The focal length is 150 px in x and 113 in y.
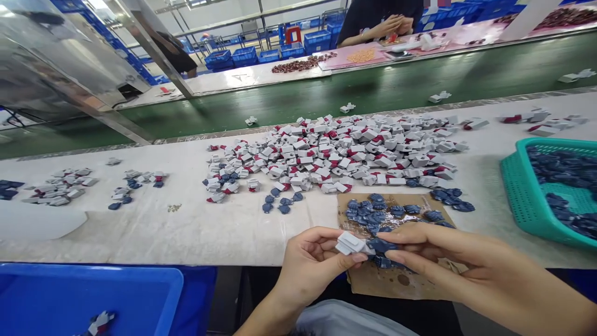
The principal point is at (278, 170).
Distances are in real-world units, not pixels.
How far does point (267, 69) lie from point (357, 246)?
1068 millimetres

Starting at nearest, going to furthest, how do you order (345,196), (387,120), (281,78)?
1. (345,196)
2. (387,120)
3. (281,78)

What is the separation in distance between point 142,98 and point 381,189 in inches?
52.12

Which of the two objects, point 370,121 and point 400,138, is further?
point 370,121

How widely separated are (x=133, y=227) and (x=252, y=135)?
0.39 m

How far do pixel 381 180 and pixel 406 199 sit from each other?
5.7 cm

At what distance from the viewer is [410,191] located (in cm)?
26.4

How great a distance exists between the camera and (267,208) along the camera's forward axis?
0.907ft

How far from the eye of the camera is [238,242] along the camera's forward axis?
0.831 ft

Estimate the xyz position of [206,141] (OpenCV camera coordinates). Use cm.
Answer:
(-22.7, -12.1, 46.9)

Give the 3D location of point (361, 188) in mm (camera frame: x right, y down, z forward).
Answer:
(159, 47, 280)

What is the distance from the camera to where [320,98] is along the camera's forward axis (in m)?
0.71

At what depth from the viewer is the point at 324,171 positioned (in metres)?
0.28

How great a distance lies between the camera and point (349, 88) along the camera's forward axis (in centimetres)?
69.5

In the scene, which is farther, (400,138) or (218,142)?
(218,142)

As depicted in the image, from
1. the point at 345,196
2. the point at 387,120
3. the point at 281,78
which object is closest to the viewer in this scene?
the point at 345,196

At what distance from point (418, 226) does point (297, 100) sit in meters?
0.77

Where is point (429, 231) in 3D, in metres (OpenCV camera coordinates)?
(0.121, 0.066, 0.118)

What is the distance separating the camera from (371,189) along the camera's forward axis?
278 millimetres

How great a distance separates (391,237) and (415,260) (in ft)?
0.08

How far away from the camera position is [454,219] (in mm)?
227

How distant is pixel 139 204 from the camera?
1.142 ft

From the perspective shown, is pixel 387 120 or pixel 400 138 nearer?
pixel 400 138
